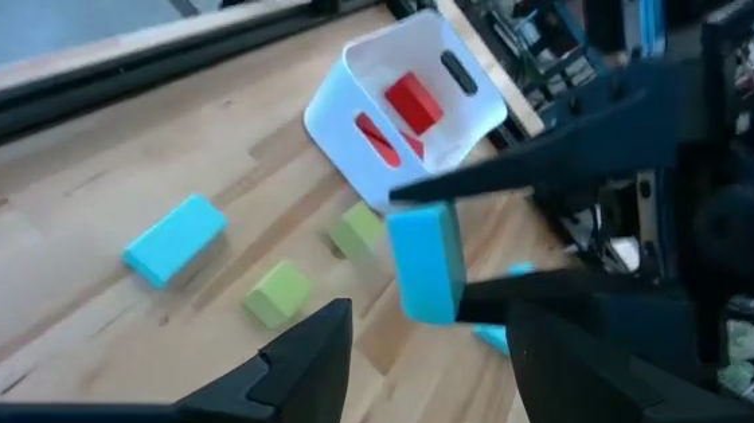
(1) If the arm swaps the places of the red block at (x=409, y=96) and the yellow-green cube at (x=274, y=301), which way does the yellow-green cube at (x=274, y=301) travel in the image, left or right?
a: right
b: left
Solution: a
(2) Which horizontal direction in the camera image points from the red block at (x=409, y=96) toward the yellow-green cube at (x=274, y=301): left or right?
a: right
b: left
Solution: b
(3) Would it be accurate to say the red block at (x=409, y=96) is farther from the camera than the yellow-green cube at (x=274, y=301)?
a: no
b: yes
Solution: b
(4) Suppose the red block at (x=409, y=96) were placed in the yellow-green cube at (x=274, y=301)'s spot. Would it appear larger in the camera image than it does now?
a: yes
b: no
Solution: a
